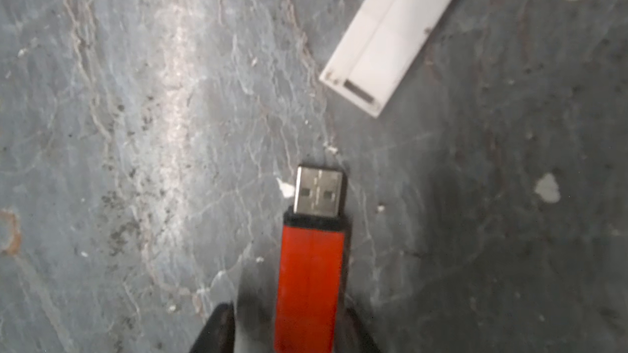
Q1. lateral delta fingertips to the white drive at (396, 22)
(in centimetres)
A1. Just about 2.6cm to the right.

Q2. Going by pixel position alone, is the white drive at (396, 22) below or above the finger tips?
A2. The white drive at (396, 22) appears above the finger tips in the image.

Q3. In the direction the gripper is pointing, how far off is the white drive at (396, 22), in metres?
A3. 0.022m ahead.

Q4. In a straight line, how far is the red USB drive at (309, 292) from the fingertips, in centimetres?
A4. roughly 1.2cm

